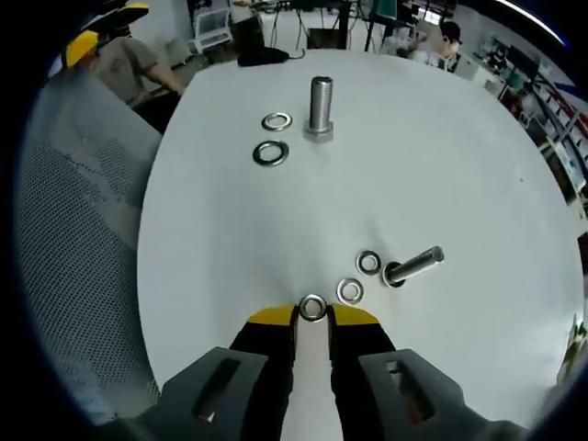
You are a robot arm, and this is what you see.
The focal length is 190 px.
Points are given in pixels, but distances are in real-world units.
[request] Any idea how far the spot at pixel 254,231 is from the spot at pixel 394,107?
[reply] 25.2 centimeters.
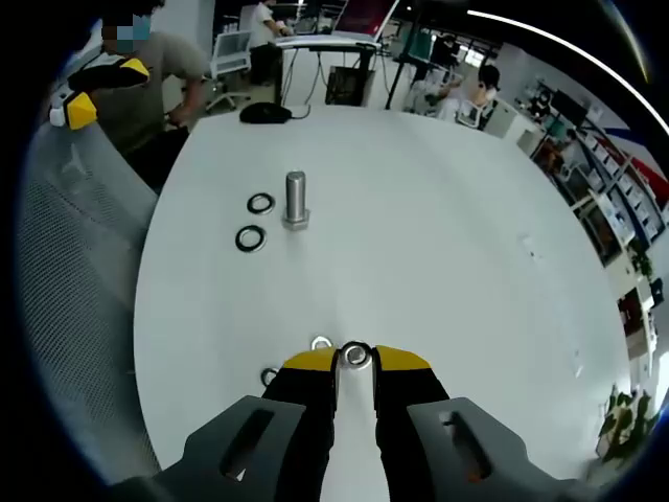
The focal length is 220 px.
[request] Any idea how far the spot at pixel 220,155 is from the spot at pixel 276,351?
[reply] 31.1 centimeters.
